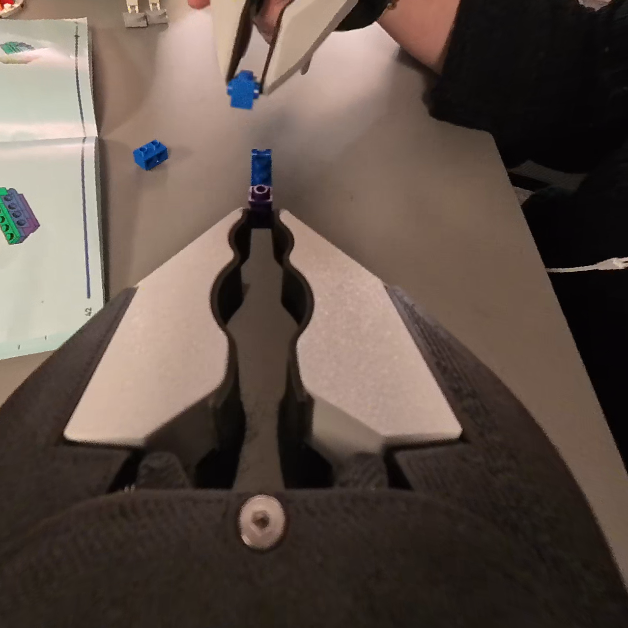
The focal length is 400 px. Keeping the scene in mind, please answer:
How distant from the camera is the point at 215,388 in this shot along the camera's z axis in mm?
72

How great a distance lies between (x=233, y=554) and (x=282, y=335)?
0.428 ft

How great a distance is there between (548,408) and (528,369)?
17 millimetres

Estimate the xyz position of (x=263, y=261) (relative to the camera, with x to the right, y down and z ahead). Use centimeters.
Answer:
(-2.7, -2.8, 19.5)

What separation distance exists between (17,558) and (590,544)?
72 mm

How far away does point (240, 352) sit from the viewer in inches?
6.78

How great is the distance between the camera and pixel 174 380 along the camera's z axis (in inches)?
2.88

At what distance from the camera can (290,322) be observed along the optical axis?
0.605 feet

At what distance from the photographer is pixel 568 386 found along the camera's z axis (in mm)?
205

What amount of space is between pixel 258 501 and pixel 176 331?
0.129 ft

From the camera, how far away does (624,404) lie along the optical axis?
0.206 meters

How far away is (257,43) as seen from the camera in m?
0.282

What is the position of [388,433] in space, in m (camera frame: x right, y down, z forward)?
(0.011, 0.018, 0.070)

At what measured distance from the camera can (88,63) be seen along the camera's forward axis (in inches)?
8.03

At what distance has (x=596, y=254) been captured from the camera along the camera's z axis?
0.765 ft

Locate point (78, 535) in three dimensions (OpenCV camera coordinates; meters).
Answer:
(-0.030, 0.027, 0.051)
